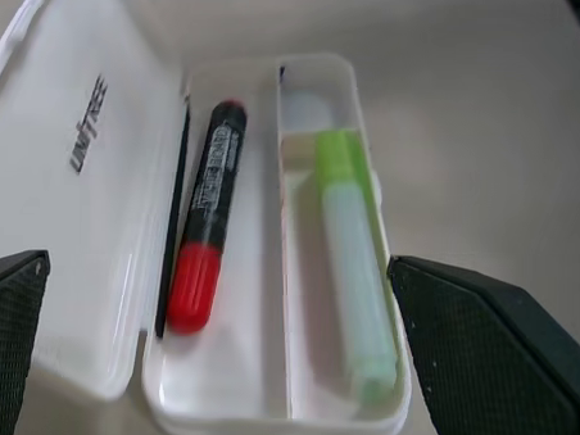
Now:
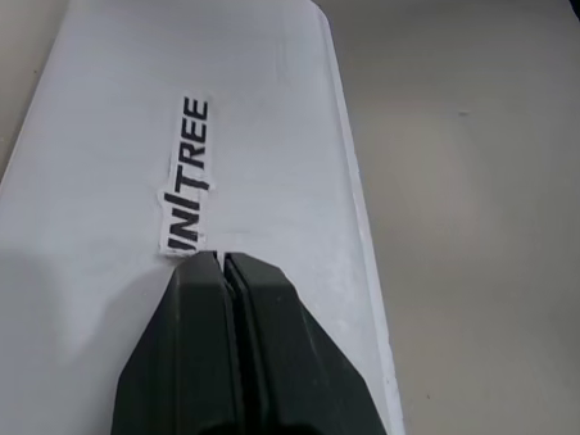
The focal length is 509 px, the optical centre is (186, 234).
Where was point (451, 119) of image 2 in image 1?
[447, 122]
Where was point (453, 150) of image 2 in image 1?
[448, 142]
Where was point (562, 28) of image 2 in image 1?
[540, 46]
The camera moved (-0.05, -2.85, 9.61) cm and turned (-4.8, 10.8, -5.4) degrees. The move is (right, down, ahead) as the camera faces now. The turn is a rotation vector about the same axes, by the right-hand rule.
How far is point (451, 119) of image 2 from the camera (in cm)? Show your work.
Same point in image 1: (447, 122)
Lens distortion: small
Without the rotation = (447, 122) rotated by (4.8, -10.8, 5.4) degrees = (350, 106)
Disparity in x = 350 - 451 = -101 px
Pixels from centre = 350 - 186 = 164 px
Depth = (focal length * move right - pixels from centre * move ahead) / disparity = (509 * (-0.05) - 164 * 9.61) / (-101) = (-25.45 - 1576.04) / (-101) = -1601.49 / (-101) = 15.9 cm
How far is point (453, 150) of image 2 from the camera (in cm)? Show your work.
Same point in image 1: (448, 142)
Lens distortion: small
Without the rotation = (448, 142) rotated by (4.8, -10.8, 5.4) degrees = (348, 125)
Disparity in x = 348 - 453 = -105 px
Pixels from centre = 348 - 186 = 162 px
Depth = (focal length * move right - pixels from centre * move ahead) / disparity = (509 * (-0.05) - 162 * 9.61) / (-105) = (-25.45 - 1556.82) / (-105) = -1582.27 / (-105) = 15.1 cm
